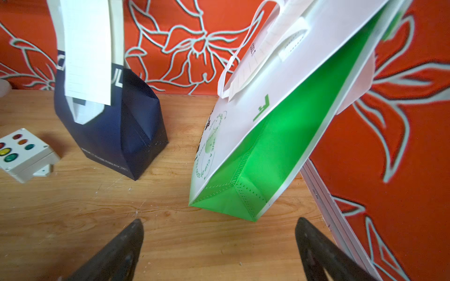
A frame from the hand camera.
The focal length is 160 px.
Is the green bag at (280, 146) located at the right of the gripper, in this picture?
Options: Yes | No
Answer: Yes
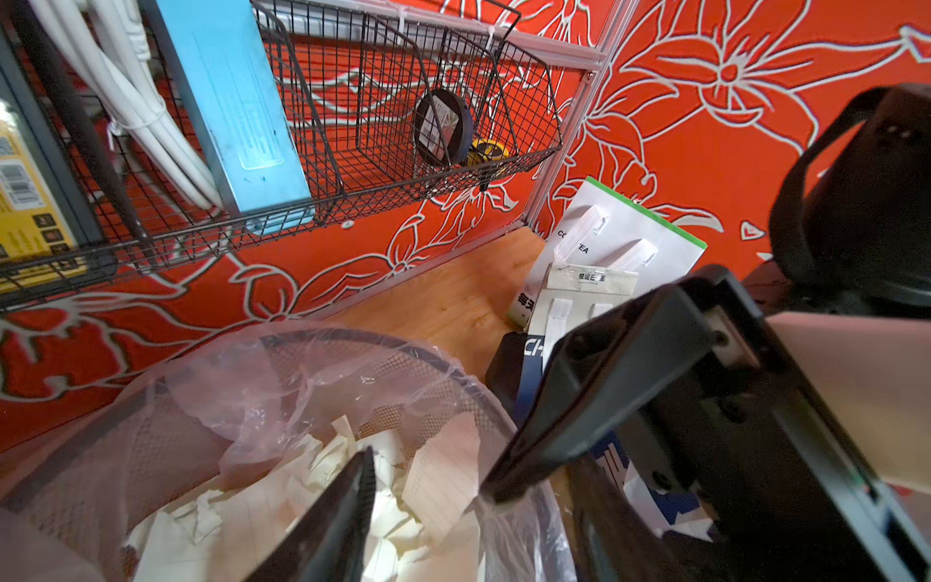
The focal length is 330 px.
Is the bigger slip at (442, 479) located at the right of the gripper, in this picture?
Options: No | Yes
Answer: No
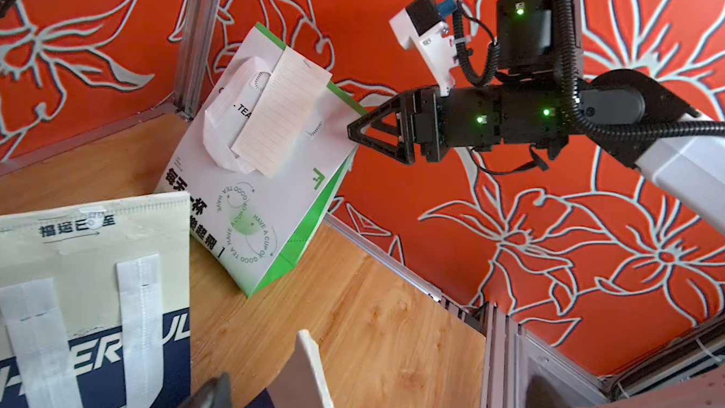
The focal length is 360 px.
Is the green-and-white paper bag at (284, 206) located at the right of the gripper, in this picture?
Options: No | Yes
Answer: No
